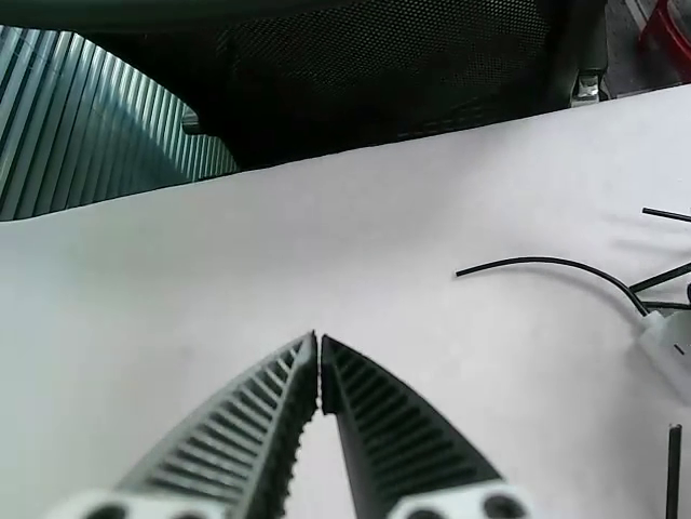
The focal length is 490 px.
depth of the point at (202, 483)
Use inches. Approx. 3.1 inches
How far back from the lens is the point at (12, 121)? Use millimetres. Approx. 670 millimetres
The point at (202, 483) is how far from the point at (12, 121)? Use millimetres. Approx. 768 millimetres
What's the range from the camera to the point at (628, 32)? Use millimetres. Approx. 1208 millimetres
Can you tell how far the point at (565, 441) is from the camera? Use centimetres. Approx. 28.4 centimetres
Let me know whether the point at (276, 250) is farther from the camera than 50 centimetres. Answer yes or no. No
